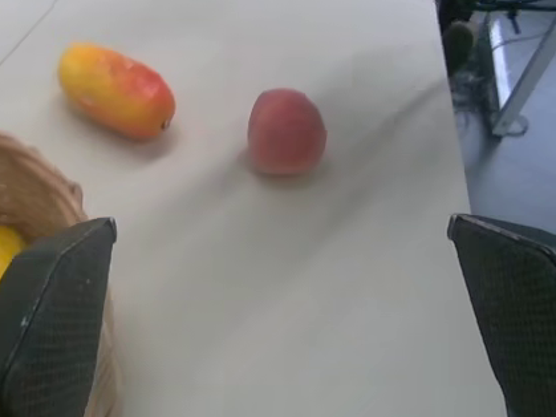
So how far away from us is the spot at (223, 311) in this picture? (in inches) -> 11.4 in
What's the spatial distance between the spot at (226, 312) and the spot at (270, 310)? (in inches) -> 1.0 in
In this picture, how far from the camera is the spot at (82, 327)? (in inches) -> 3.1 in
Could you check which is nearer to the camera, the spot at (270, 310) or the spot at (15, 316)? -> the spot at (15, 316)
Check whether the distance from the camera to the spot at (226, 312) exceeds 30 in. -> nope
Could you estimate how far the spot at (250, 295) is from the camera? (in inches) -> 11.8 in
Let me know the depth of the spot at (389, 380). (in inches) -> 10.8 in
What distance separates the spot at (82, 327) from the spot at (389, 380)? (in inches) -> 8.8 in
